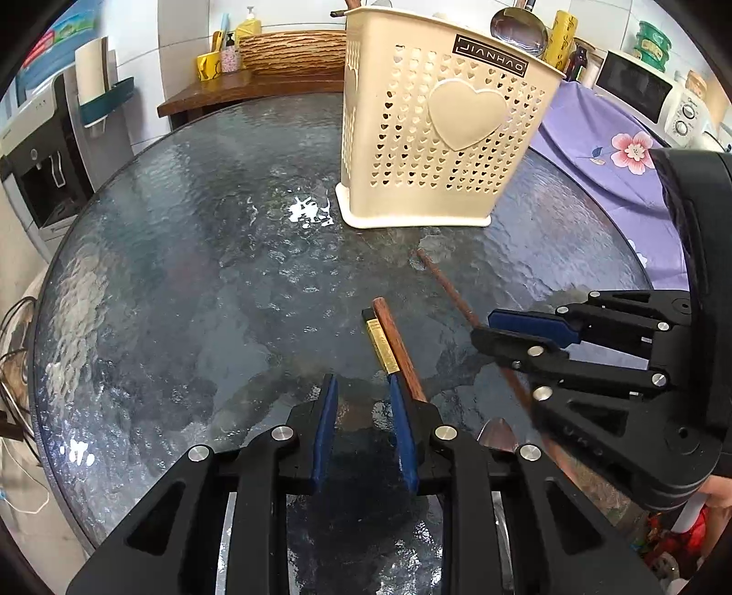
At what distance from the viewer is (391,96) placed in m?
0.121

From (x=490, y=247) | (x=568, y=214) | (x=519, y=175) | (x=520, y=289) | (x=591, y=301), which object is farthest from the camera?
(x=519, y=175)

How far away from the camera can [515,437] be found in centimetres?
13.1

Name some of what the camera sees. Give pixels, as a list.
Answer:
- metal spoon bowl (519, 25)

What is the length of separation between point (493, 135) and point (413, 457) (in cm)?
19.1

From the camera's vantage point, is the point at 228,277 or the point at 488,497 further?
the point at 228,277

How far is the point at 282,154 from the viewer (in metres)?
0.265

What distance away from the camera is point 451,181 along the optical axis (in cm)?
18.1

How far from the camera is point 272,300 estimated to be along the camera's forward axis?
6.41 inches

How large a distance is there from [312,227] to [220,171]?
0.472 ft

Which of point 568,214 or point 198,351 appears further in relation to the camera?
point 568,214

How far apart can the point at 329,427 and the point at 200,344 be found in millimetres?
99

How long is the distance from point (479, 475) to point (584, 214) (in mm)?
428

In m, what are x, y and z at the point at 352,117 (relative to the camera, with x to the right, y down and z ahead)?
(-0.008, -0.117, 0.144)

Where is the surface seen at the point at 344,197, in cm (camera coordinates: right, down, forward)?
(-1.7, -8.8, 21.2)

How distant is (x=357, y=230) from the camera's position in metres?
0.205

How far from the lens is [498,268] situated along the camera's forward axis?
7.98 inches

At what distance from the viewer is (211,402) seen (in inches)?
4.88
